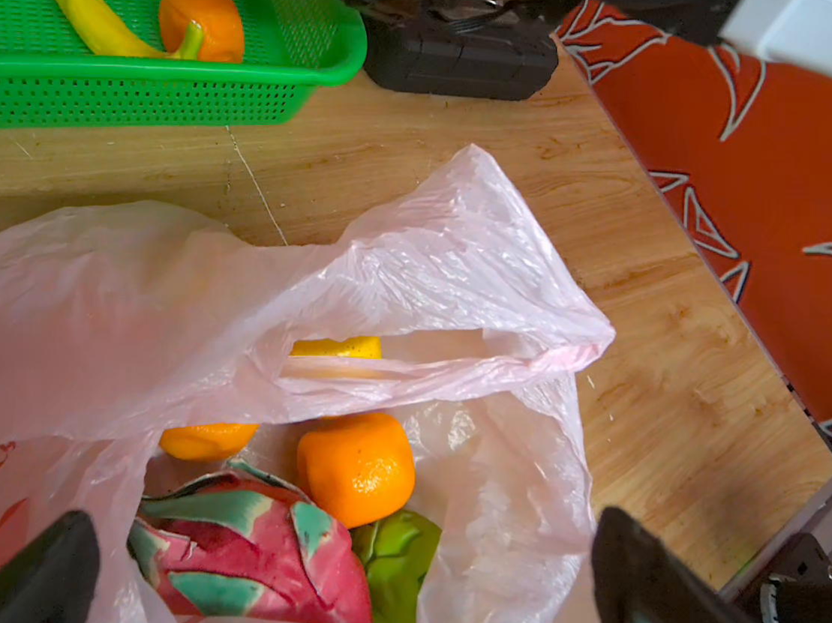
For an arm entering from the right edge of the camera's view, which of the dragon fruit seen at (236, 550) or the banana seen at (101, 28) is first in line?
The dragon fruit
Viewed upside down, would the banana seen at (101, 28) look lower in the photo than the dragon fruit seen at (236, 550)?
Yes
If y coordinates were measured upward from the bottom edge of the photo, which of the dragon fruit seen at (236, 550) or the banana seen at (101, 28) would have the larger y?
The banana
Of the two ends of the x-interval covering the dragon fruit seen at (236, 550) and the banana seen at (101, 28), which, left or right, is set by the banana seen at (101, 28)?
Left
In a nearest-first ordering of the banana seen at (101, 28) and the dragon fruit seen at (236, 550) by distance from the camera, would placing the dragon fruit seen at (236, 550) second be correct or wrong?
Wrong
Of the dragon fruit seen at (236, 550) and the banana seen at (101, 28), is the dragon fruit seen at (236, 550) the one that isn't nearer the camera?
No
